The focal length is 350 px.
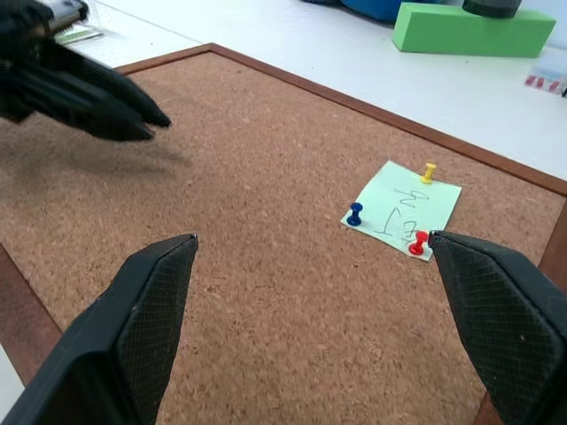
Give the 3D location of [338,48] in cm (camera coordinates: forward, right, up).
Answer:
(43.6, 7.5, 20.9)

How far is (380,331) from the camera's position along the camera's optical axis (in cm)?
14.5

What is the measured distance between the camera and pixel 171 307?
0.263 ft

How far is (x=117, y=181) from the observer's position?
0.683ft

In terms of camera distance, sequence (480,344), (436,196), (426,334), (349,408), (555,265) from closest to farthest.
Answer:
(480,344) → (349,408) → (426,334) → (555,265) → (436,196)

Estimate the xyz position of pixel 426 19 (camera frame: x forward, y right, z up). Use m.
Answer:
(0.420, 0.181, 0.238)

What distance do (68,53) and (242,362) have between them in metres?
0.200

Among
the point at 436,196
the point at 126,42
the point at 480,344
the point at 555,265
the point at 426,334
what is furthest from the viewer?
the point at 126,42

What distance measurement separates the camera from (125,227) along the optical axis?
0.593ft

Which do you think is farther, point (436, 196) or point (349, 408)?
point (436, 196)

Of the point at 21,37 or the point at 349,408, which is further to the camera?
the point at 21,37

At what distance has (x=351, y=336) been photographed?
0.470 feet

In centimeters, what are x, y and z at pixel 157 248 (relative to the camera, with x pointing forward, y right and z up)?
(8.5, -3.0, -0.9)

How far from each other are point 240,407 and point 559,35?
631mm

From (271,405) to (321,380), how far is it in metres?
0.021

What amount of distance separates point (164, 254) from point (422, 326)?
11.8cm

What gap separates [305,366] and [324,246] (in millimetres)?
64

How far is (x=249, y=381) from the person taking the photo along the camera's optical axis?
12.7 cm

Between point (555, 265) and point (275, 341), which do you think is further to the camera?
point (555, 265)

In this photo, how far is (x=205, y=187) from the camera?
20.9 centimetres

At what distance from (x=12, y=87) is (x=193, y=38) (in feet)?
0.940

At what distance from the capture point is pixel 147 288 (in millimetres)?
69

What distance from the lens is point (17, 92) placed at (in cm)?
19.0
